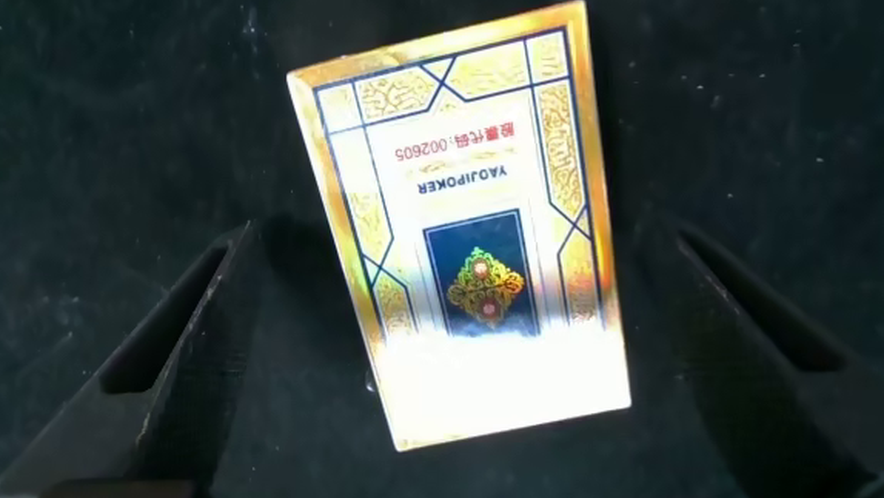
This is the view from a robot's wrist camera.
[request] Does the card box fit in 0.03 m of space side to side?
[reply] Nope.
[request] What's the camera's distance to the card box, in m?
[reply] ~0.112 m.
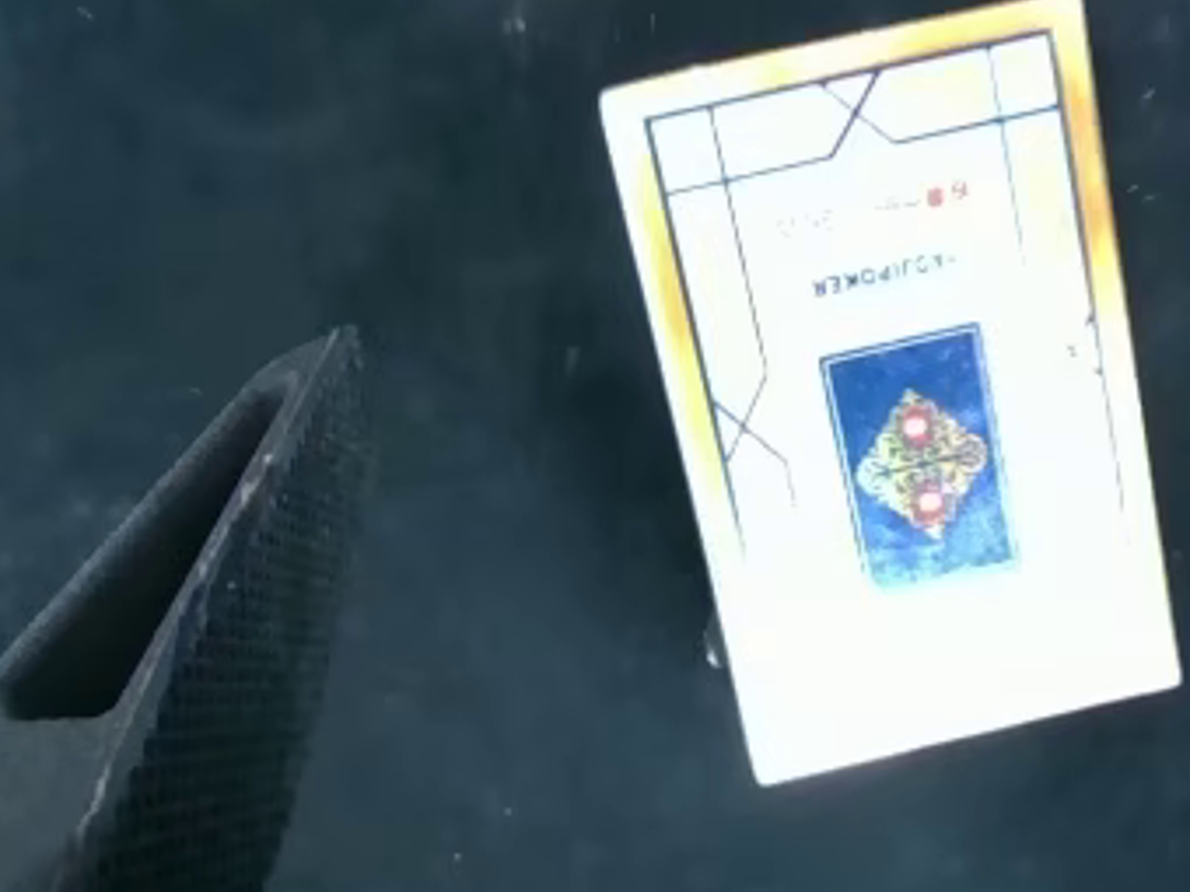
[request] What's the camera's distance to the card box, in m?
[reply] ~0.143 m.
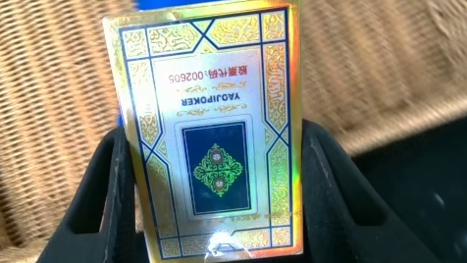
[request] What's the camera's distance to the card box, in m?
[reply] ~0.106 m.
